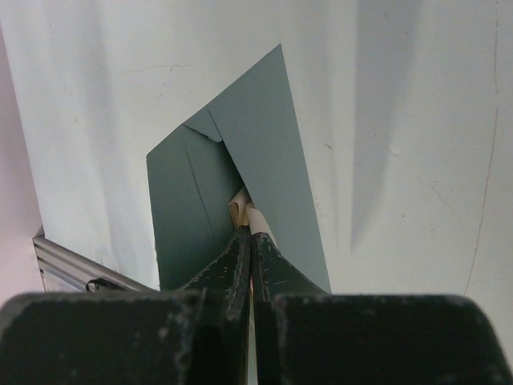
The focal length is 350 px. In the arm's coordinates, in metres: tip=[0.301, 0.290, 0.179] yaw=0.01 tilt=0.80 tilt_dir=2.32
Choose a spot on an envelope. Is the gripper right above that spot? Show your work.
Envelope: at (233, 148)
Spot straight below the gripper: (371, 160)
Offset right in the image ≈ -0.019 m
Offset up in the image ≈ 0.033 m
Image right, in the arm's axes = (cos(yaw), sin(yaw)) = (cos(0.01), sin(0.01)) = (1.000, 0.010)
Image up, in the arm's axes = (-sin(yaw), cos(yaw)) = (-0.010, 1.000)
Move = offset right × image right + offset up × image up = -0.019 × (1.000, 0.010) + 0.033 × (-0.010, 1.000) = (-0.019, 0.033) m
New position = tip + move = (0.301, 0.290) + (-0.019, 0.033) = (0.282, 0.323) m
Distance to move = √((-0.019)² + 0.033²) = 0.038 m
Lined up (within 0.02 m)? 0.038 ≥ 0.02, so no
